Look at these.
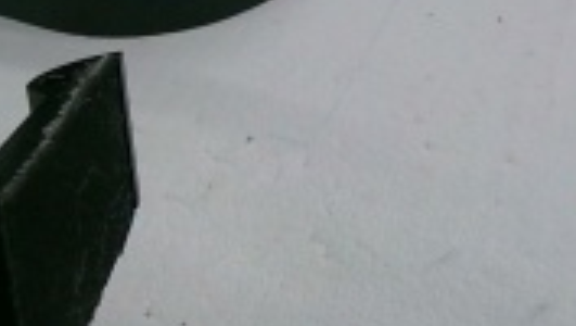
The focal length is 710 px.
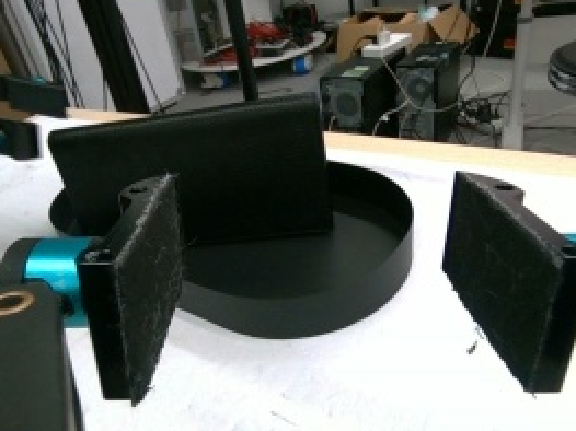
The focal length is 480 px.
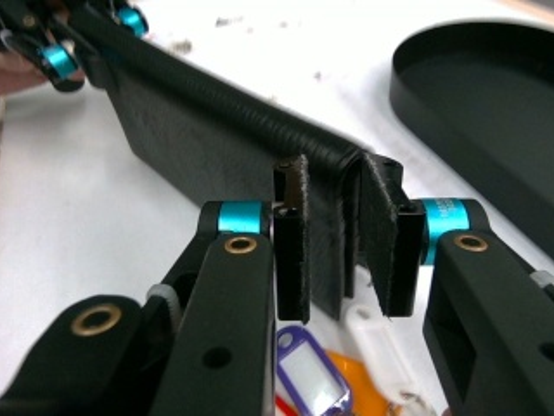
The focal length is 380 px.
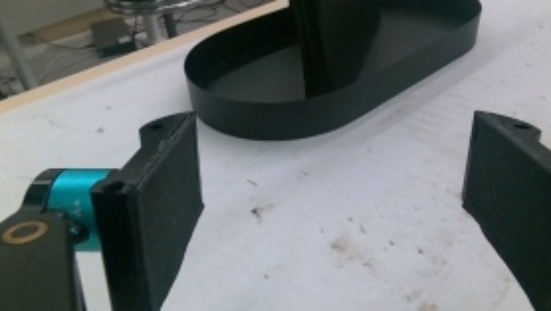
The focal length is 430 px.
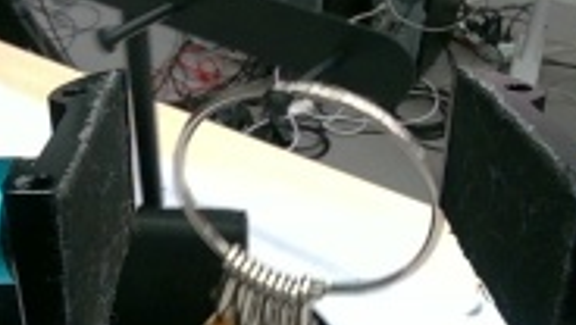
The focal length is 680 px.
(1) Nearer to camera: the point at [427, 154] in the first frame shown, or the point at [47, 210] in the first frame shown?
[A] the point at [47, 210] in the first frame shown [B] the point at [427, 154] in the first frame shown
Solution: [A] the point at [47, 210] in the first frame shown
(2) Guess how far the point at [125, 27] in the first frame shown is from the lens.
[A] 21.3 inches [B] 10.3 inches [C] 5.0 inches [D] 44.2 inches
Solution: [B] 10.3 inches
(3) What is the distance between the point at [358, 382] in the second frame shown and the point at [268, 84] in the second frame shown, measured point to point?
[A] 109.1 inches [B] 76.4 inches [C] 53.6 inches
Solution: [A] 109.1 inches
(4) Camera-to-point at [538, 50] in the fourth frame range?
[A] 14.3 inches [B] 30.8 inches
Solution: [A] 14.3 inches
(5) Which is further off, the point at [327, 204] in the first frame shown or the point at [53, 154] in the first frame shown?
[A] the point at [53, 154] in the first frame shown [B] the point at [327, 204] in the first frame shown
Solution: [B] the point at [327, 204] in the first frame shown
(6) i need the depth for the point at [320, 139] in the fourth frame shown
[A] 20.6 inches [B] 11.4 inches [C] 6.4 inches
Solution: [B] 11.4 inches
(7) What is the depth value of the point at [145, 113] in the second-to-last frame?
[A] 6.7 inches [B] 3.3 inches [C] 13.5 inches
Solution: [C] 13.5 inches
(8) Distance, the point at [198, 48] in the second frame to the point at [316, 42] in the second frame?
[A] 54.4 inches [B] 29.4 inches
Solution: [B] 29.4 inches
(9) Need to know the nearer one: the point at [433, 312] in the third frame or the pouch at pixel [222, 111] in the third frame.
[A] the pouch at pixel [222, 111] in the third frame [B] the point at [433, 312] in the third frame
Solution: [B] the point at [433, 312] in the third frame
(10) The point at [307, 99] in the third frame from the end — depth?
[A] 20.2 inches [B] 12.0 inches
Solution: [B] 12.0 inches
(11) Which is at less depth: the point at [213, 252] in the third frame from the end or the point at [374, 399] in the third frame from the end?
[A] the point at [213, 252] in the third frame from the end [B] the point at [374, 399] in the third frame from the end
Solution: [A] the point at [213, 252] in the third frame from the end
